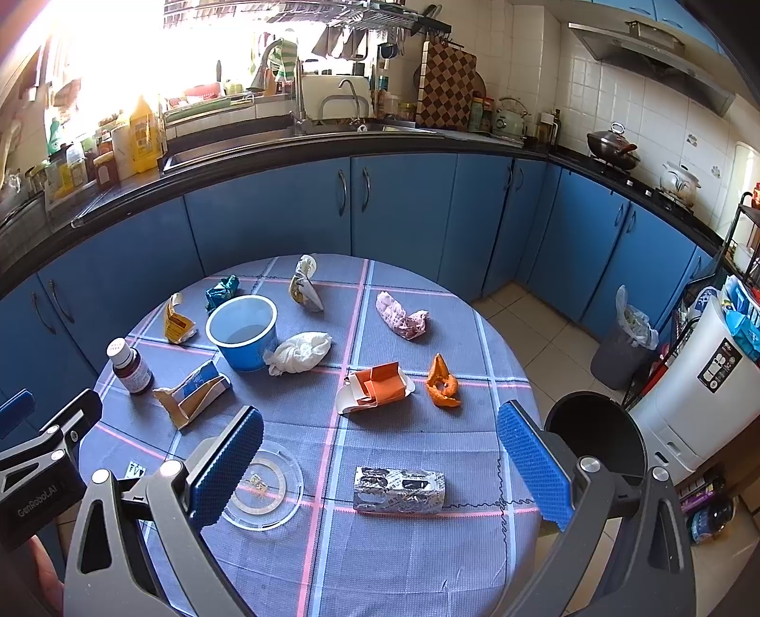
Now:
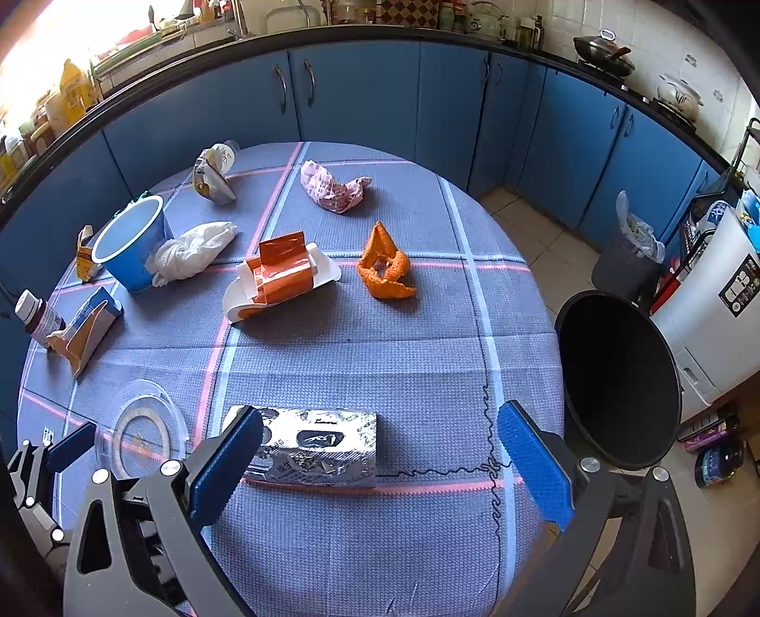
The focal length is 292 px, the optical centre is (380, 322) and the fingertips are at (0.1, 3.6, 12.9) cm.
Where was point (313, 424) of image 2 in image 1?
[410, 477]
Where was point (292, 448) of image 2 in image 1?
[400, 489]
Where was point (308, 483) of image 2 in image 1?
[401, 511]
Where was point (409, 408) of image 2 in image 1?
[457, 471]
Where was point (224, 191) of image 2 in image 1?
[316, 302]
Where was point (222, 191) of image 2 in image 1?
[313, 301]
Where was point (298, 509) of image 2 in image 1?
[391, 527]
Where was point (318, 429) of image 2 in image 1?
[413, 479]
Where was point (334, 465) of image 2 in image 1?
[422, 498]
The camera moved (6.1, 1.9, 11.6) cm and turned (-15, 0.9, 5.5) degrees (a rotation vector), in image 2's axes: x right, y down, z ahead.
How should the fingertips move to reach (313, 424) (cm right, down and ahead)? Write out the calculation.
In image 1: (410, 477)
Lens distortion: too large to triangulate
Estimated depth ~ 12.4 cm
Right of the camera ~ -3.0 cm
Down from the camera ~ 4.7 cm
From the fingertips = (right, down, depth) - fingertips = (-3.0, 4.7, 12.4) - (0.1, 3.6, 12.9) = (-3.1, 1.1, -0.5) cm
Between the fingers? maybe
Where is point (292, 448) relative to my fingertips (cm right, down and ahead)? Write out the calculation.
In image 1: (400, 489)
Lens distortion: too large to triangulate
Estimated depth ~ 11.5 cm
Right of the camera ~ -3.8 cm
Down from the camera ~ 5.5 cm
From the fingertips = (right, down, depth) - fingertips = (-3.8, 5.5, 11.5) - (0.1, 3.6, 12.9) = (-3.9, 1.9, -1.4) cm
Between the fingers? maybe
